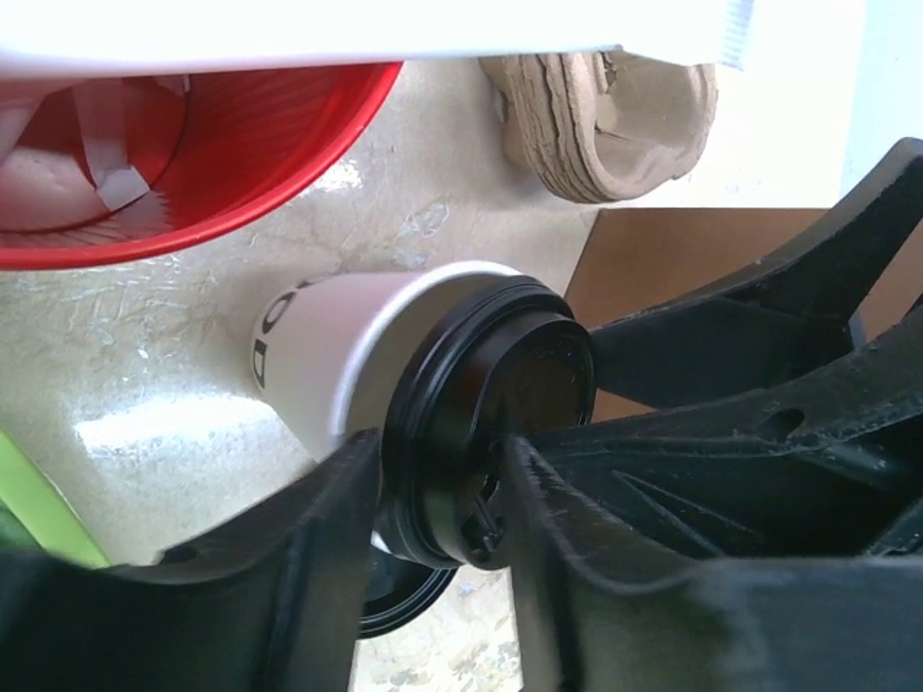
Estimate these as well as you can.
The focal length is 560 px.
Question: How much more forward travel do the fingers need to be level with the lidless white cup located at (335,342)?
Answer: 2.9 cm.

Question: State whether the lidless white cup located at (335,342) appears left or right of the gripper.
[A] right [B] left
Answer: [B]

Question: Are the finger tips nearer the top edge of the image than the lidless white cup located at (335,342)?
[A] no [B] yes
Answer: [A]

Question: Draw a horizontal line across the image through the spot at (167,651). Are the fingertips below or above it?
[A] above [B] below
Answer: [A]

